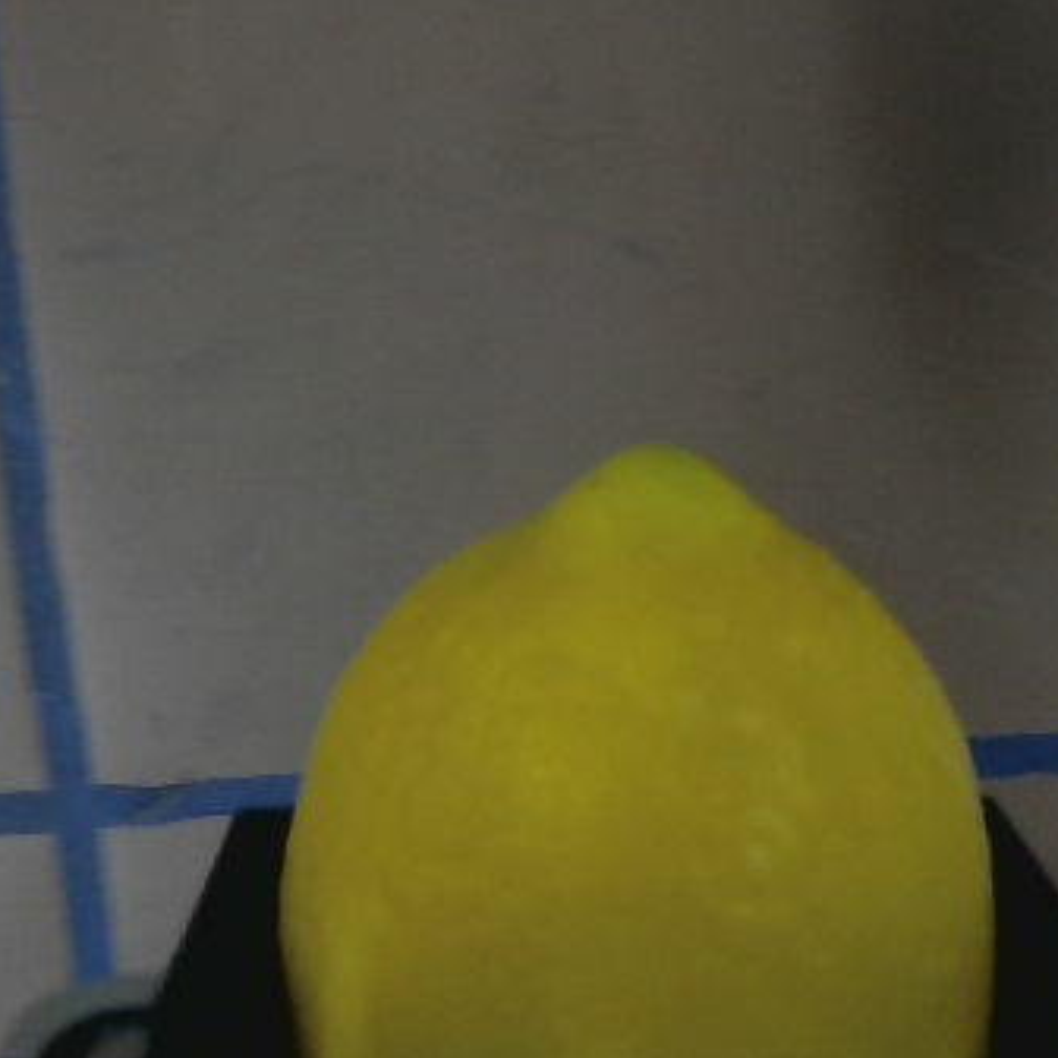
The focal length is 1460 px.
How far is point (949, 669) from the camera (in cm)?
31.2
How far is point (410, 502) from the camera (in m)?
0.30
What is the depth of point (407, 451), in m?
0.30
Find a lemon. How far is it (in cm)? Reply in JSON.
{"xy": [637, 829], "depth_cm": 11.8}
